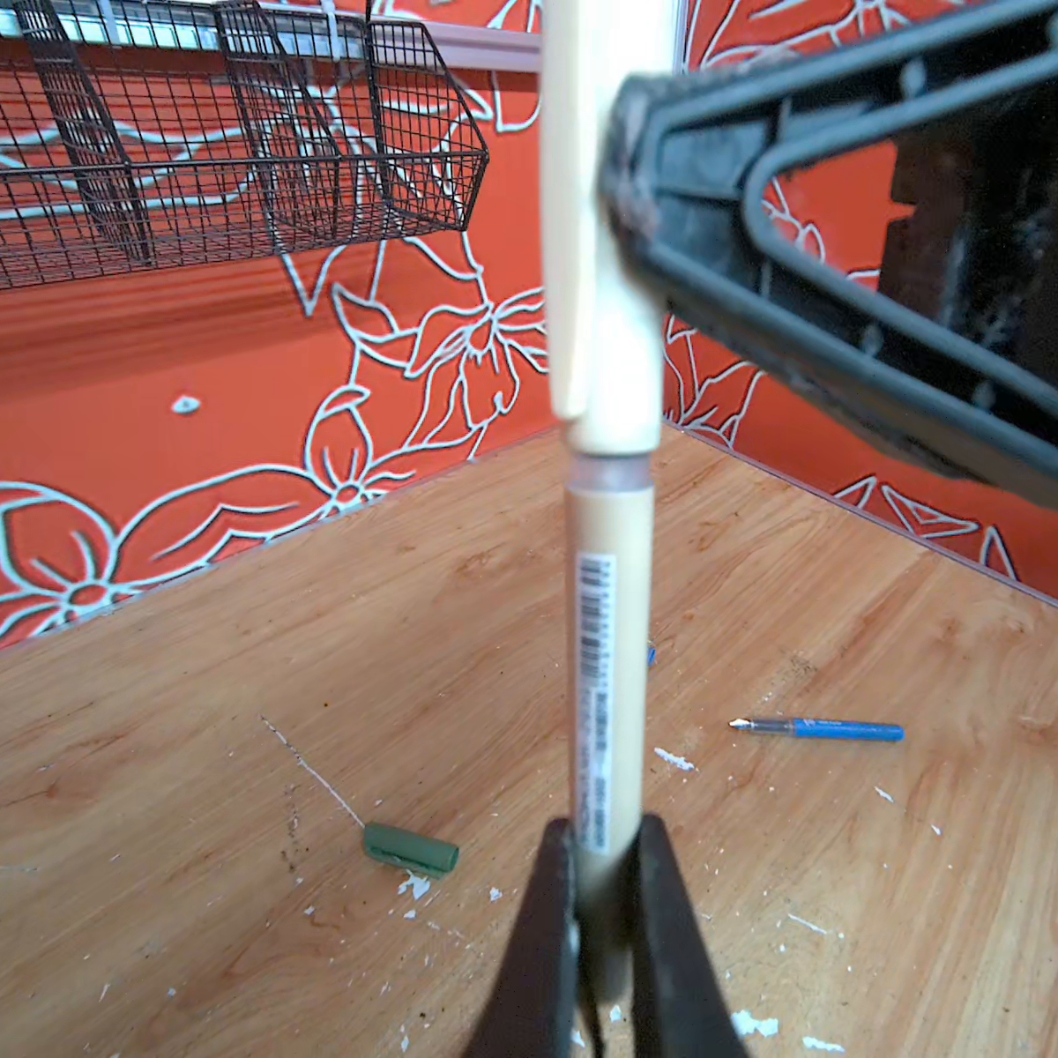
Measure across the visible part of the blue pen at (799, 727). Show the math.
Physical size ≈ 12.5 cm
Opposite edges: (728, 724), (904, 733)
Size in pixels = √((904 - 728)² + (733 - 724)²) = 176 px
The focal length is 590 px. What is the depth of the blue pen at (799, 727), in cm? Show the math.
Depth = focal length × physical size / size in pixels = 590 × 12.5 / 176 = 41.9 cm
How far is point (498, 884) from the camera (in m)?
0.342
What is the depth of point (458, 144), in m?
0.568
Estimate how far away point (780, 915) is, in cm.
33.5
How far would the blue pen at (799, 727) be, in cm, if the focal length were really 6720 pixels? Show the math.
Depth = focal length × physical size / size in pixels = 6720 × 12.5 / 176 = 477.3 cm
